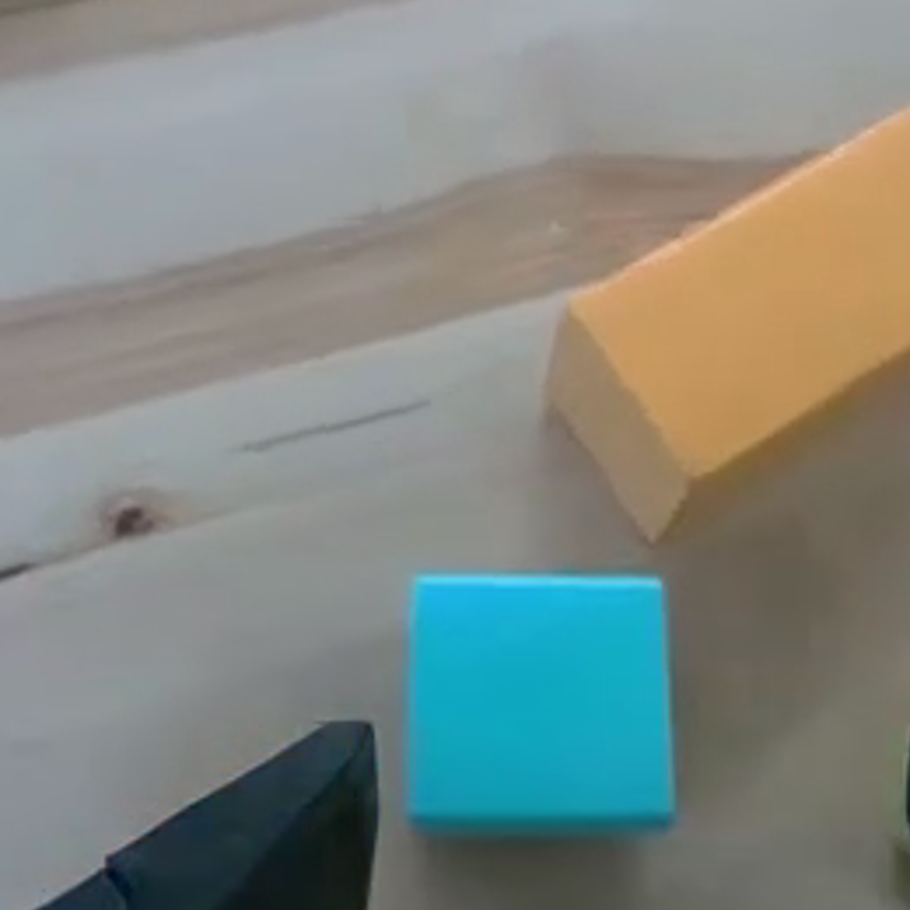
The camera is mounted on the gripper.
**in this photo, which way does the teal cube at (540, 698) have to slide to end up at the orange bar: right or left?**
right

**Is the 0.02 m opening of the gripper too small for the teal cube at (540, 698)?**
Yep

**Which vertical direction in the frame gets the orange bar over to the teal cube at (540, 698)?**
down

